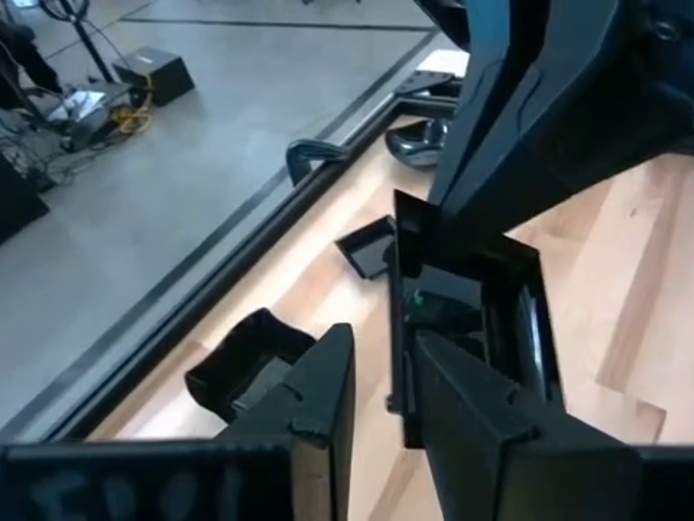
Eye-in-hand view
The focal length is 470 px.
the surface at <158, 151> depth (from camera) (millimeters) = 2665
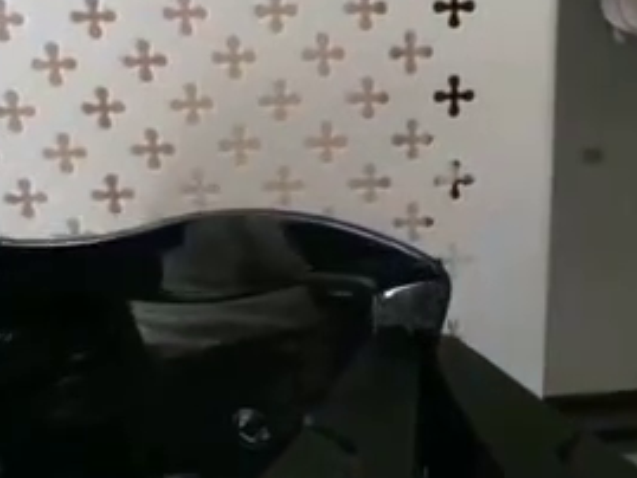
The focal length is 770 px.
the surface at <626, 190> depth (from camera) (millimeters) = 999
